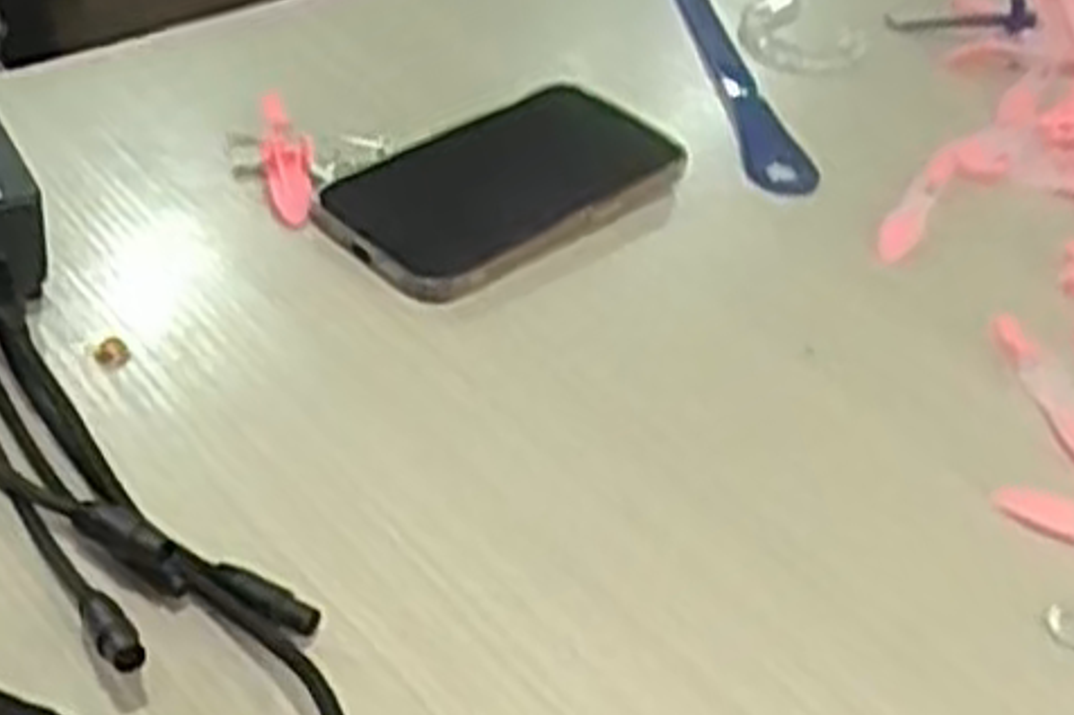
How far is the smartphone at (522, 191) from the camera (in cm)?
56.5
